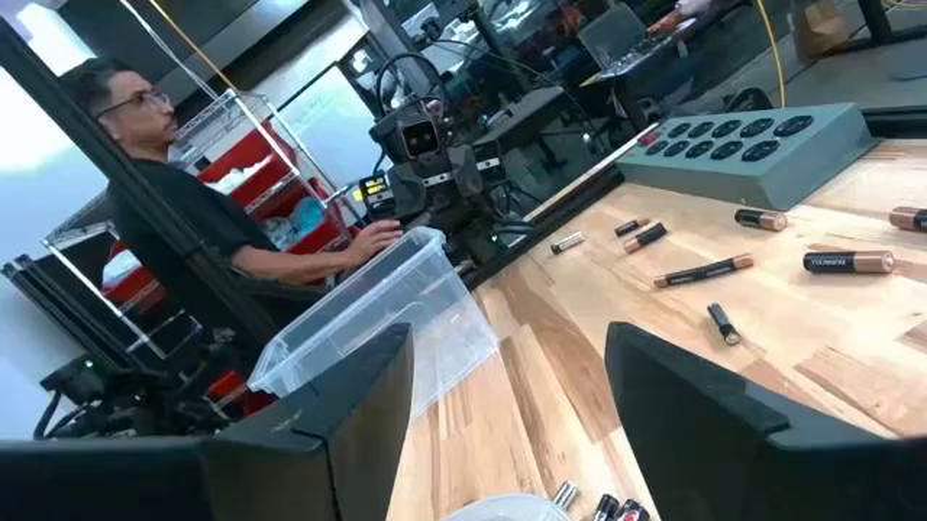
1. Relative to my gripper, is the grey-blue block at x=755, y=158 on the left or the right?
The side of the gripper that the grey-blue block at x=755, y=158 is on is the right.
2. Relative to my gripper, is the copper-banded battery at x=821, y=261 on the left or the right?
The side of the gripper that the copper-banded battery at x=821, y=261 is on is the right.
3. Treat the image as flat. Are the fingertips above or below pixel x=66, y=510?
In the image, the fingertips are above pixel x=66, y=510.
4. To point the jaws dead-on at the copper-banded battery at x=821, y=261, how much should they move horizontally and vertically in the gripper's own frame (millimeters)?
The sideways and vertical offset from the gripper's axis to the copper-banded battery at x=821, y=261 is 238 millimeters to the right and 61 millimeters down.
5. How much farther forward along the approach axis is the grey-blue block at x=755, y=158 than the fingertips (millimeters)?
The forward distance from the fingertips along the tool axis to the grey-blue block at x=755, y=158 is 362 millimeters.
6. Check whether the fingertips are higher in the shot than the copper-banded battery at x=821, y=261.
No.
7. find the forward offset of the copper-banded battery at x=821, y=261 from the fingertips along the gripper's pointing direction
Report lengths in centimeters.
Along the gripper's pointing direction, the copper-banded battery at x=821, y=261 lies ahead of the fingertips by 21.6 centimeters.
